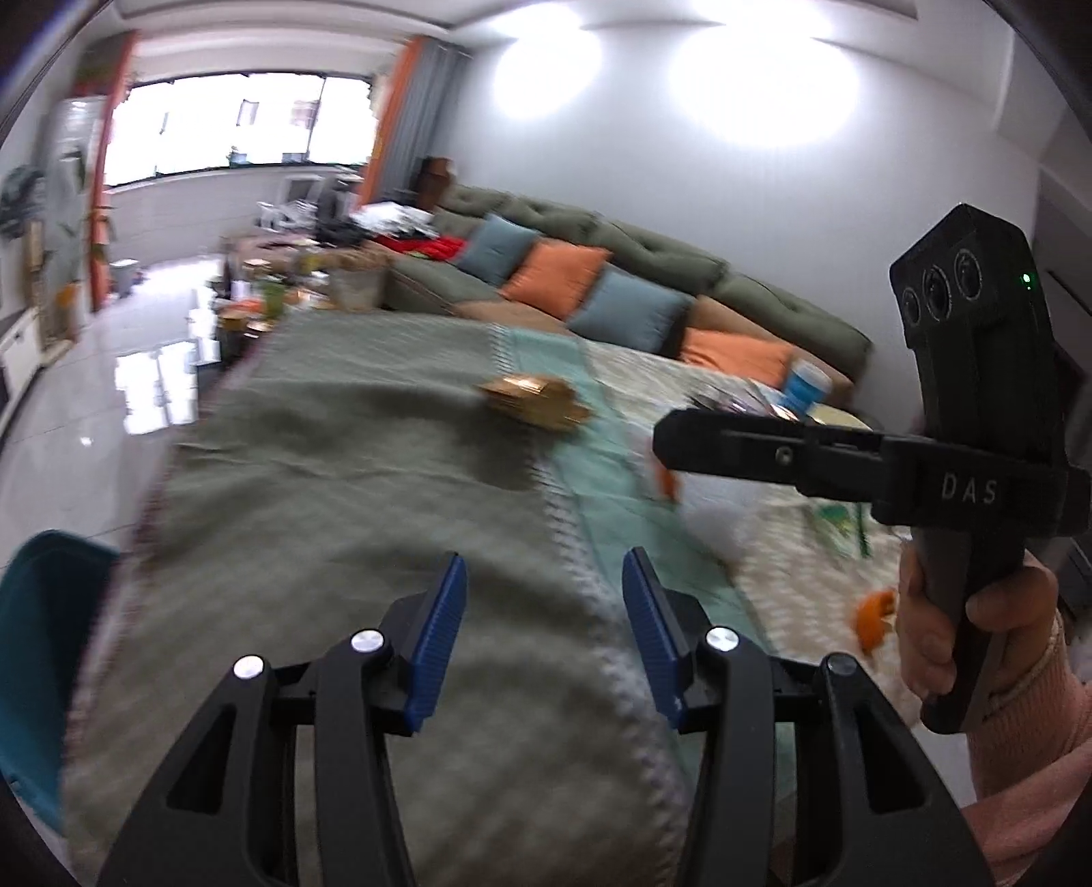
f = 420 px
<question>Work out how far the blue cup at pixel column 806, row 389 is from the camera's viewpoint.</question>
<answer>Approx. 514 mm.</answer>
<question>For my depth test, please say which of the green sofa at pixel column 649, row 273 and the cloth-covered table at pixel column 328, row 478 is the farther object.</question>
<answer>The green sofa.</answer>
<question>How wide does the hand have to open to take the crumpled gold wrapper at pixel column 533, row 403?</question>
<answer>Approx. 34 mm.</answer>
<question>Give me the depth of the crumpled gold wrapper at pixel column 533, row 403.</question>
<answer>Approx. 267 mm.</answer>
